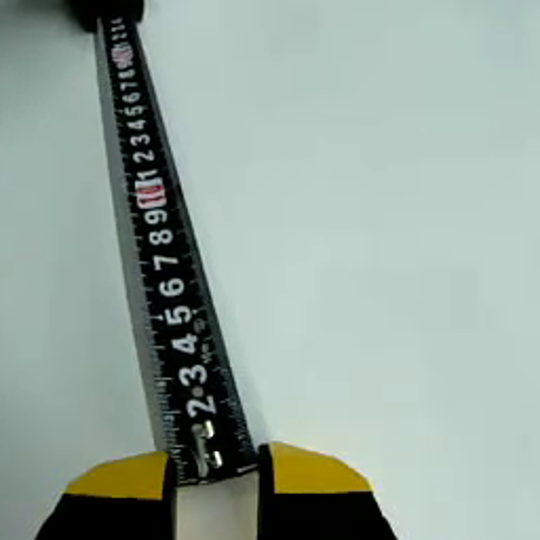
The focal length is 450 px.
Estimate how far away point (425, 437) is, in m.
0.127
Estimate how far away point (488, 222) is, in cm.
17.2
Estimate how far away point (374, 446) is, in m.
0.127
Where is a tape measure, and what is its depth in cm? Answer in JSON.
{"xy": [186, 372], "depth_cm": 13.2}
